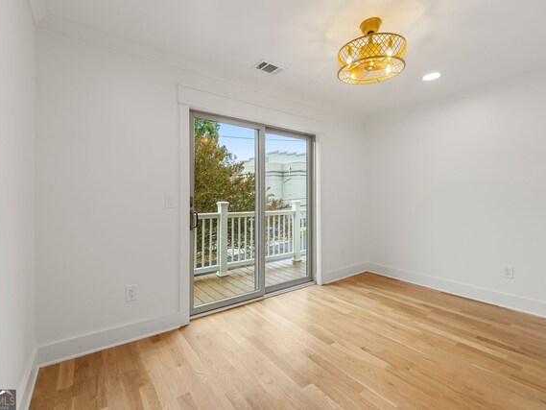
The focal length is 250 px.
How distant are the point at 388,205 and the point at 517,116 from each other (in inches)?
66.9

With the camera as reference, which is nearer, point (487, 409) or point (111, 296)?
point (487, 409)

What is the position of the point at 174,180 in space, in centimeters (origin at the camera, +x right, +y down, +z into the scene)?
(-91, -23, 229)

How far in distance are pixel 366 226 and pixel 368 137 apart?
1.43 metres

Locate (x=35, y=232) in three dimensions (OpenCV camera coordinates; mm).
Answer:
(-1650, 194, 1692)

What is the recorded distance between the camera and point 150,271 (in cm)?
216

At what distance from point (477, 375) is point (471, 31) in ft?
8.19

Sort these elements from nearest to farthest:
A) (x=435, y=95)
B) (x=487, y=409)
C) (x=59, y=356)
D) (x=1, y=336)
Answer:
(x=1, y=336) < (x=487, y=409) < (x=59, y=356) < (x=435, y=95)

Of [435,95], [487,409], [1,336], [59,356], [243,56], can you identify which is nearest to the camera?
[1,336]

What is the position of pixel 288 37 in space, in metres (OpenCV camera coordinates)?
(0.12, -1.34, 2.05)

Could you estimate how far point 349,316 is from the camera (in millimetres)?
2596

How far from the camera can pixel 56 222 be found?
1761 mm

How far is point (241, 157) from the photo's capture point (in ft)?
9.50

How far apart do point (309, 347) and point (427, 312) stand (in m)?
1.47

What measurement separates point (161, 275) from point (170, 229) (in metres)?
0.41

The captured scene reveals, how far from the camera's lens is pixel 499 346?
6.99 feet

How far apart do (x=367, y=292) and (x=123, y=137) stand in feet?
10.4

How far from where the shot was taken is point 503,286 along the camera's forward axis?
292 centimetres

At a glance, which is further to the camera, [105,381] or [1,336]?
[105,381]

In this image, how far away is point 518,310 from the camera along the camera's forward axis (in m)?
2.80

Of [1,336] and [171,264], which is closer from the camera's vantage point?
[1,336]

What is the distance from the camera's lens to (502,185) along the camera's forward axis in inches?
114

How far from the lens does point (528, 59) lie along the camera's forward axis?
97.2 inches
